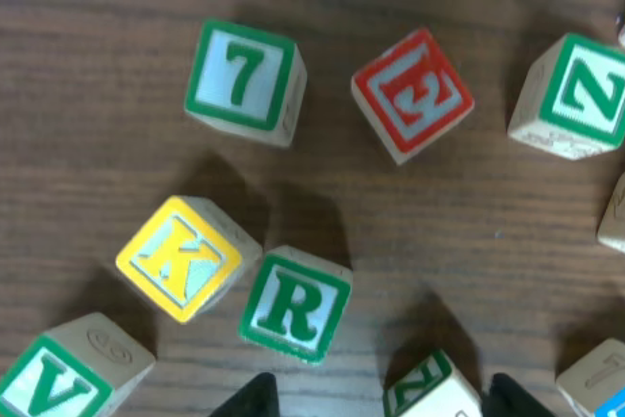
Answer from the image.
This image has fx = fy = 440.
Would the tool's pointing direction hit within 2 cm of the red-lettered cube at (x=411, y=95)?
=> no
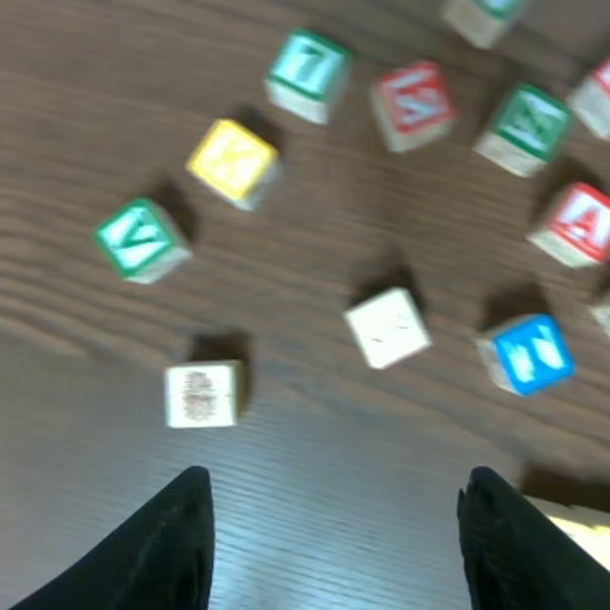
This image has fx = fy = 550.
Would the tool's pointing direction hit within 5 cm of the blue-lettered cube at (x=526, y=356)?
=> no
